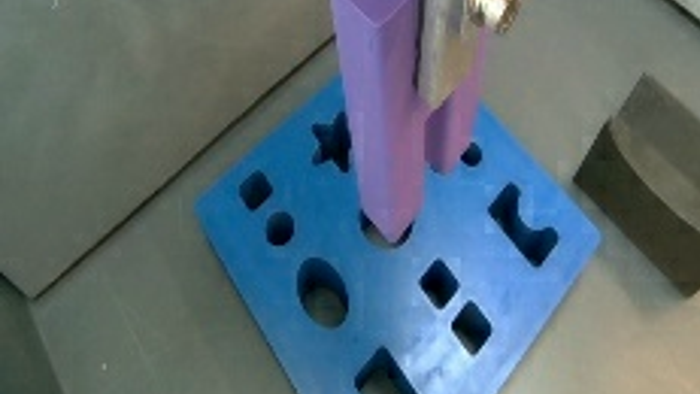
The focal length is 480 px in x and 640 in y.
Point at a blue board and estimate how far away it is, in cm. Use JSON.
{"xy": [395, 356], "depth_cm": 32.9}
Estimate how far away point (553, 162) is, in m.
0.45
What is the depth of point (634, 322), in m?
0.39
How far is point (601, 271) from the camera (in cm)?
41.1
